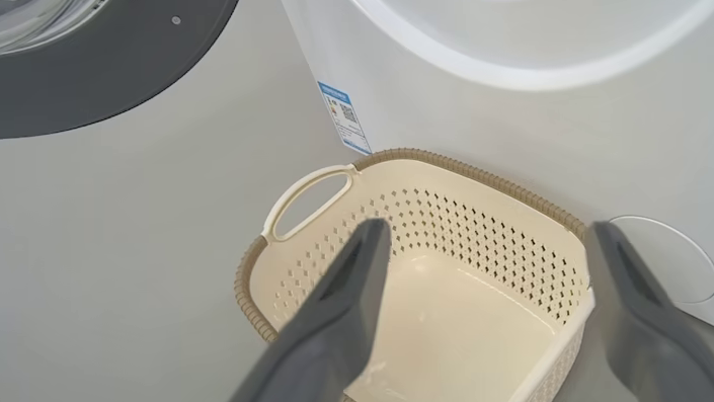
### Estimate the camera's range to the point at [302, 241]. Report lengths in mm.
Approximately 495 mm.

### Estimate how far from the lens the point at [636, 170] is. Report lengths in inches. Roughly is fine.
Approximately 13 in.

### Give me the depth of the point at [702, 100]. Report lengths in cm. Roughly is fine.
Approximately 25 cm.

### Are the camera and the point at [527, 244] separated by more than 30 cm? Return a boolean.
True

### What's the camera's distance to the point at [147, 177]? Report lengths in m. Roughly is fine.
Approximately 0.85 m.

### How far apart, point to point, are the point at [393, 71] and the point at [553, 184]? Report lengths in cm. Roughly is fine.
Approximately 20 cm.

